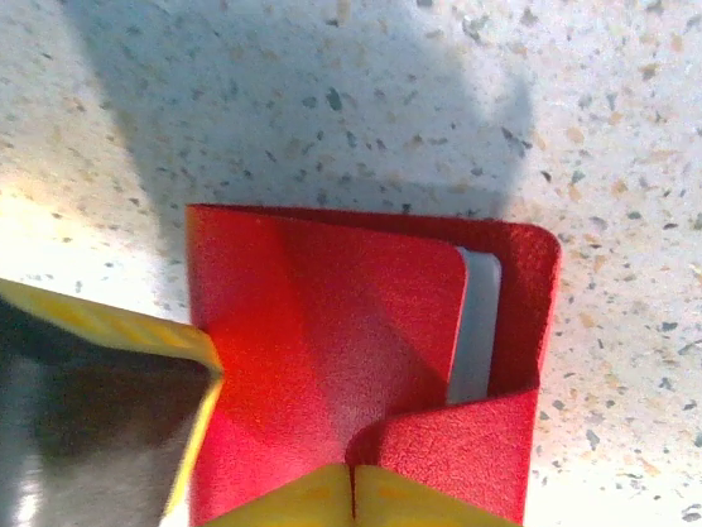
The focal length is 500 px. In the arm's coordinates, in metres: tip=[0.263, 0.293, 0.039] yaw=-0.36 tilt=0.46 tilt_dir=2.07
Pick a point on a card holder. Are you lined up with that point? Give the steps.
Card holder: at (321, 329)
Where the gripper would land: (369, 472)
Error right in the image ≈ -0.014 m
Error up in the image ≈ 0.028 m
Image right, in the arm's axes = (cos(yaw), sin(yaw)) = (cos(-0.36), sin(-0.36)) = (0.936, -0.352)
Image up, in the arm's axes = (-sin(yaw), cos(yaw)) = (0.352, 0.936)
Move = error right · image right + error up · image up = -0.014 · (0.936, -0.352) + 0.028 · (0.352, 0.936) = (-0.003, 0.031) m
Goal = tip + move = (0.263, 0.293) + (-0.003, 0.031) = (0.260, 0.324) m
Length of the move = √((-0.003)² + 0.031²) = 0.031 m
Lined up (within 0.02 m)? 0.031 ≥ 0.02, so no
